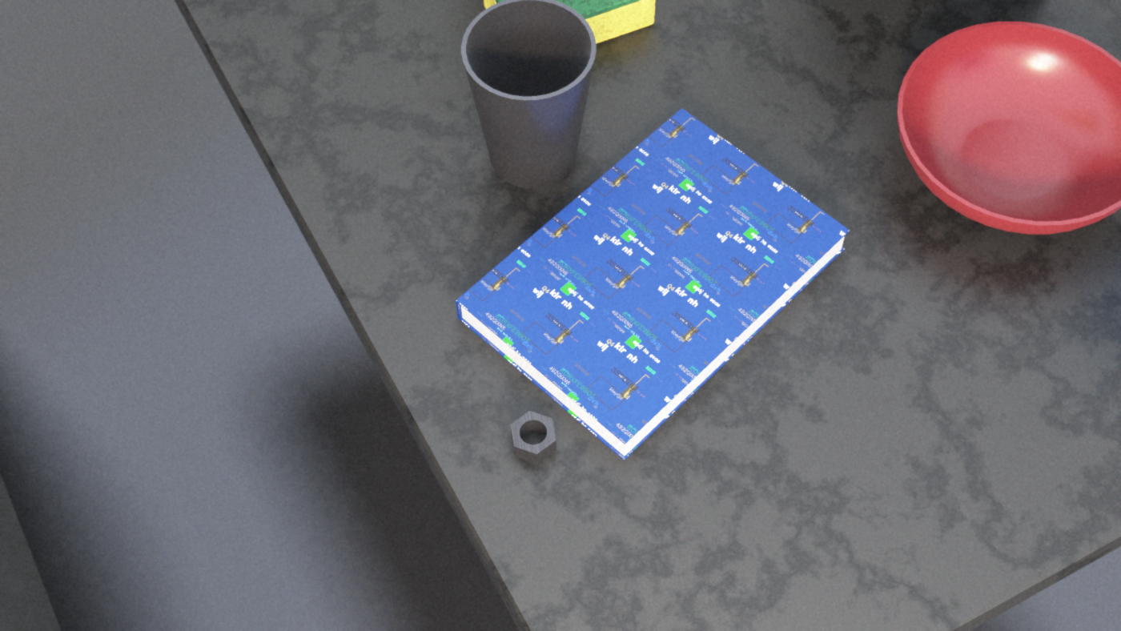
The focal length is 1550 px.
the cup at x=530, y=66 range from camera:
1.03 meters
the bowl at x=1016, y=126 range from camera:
1.06 meters
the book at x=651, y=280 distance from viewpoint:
0.98 meters
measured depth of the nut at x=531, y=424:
0.94 meters
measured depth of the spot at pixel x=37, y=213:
1.97 meters
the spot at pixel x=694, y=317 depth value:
0.96 meters
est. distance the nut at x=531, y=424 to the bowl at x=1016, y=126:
0.40 meters
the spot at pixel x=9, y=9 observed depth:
2.15 meters
